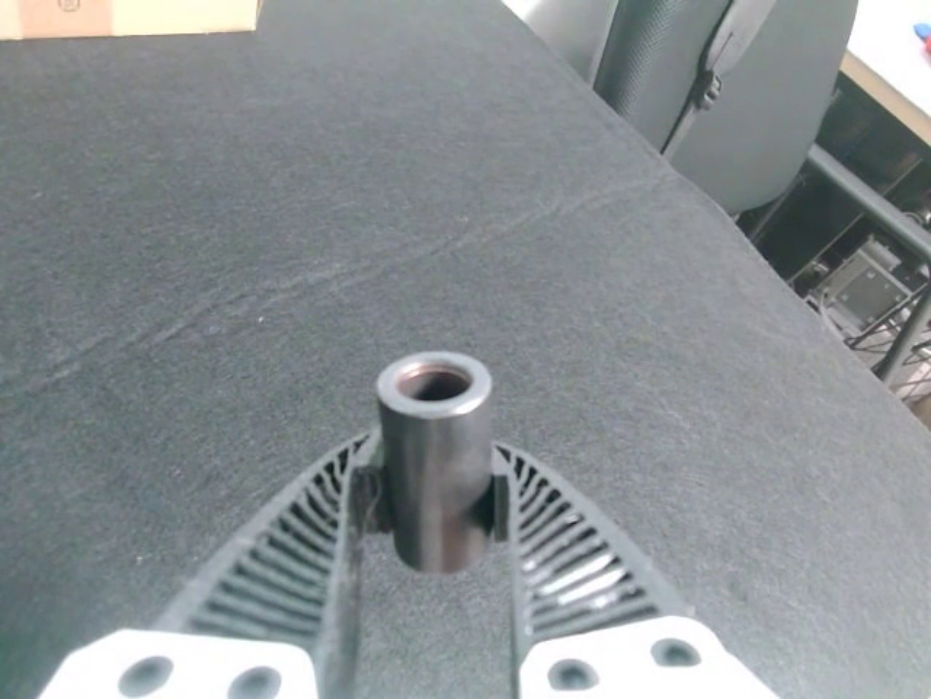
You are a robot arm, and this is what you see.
Q: wondering how long the dark grey metal sleeve is
A) 9.5 centimetres
B) 4.4 centimetres
A: B) 4.4 centimetres
Q: How wide is the dark grey metal sleeve where the fingers would close on it?
A: 2.0 centimetres
Q: Guess how far the dark grey metal sleeve is from the lens.
A) 11.3 centimetres
B) 38.7 centimetres
C) 20.9 centimetres
D) 71.9 centimetres
A: A) 11.3 centimetres
